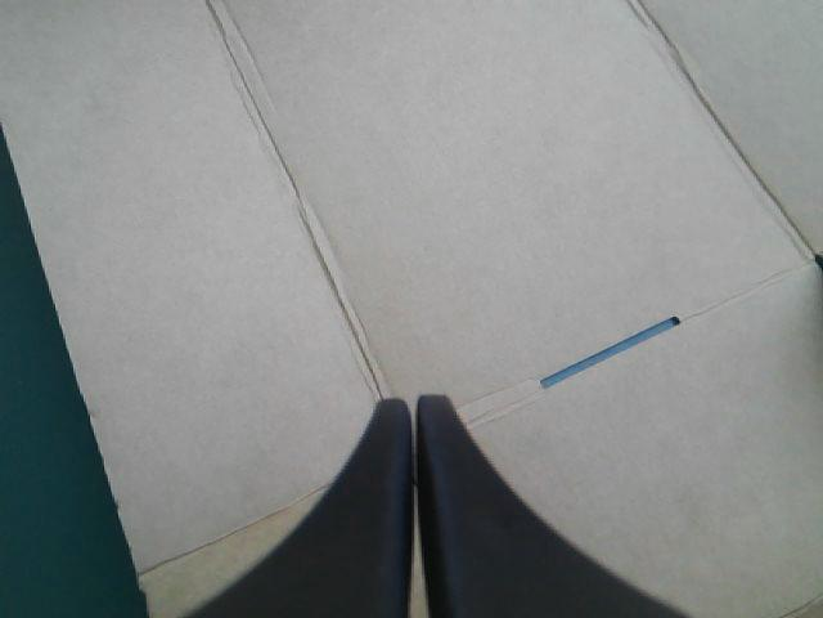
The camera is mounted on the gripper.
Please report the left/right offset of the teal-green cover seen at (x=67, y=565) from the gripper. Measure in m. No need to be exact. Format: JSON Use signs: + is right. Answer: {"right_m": -0.13}
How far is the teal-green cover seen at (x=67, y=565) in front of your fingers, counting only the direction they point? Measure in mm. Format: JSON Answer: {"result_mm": 87}
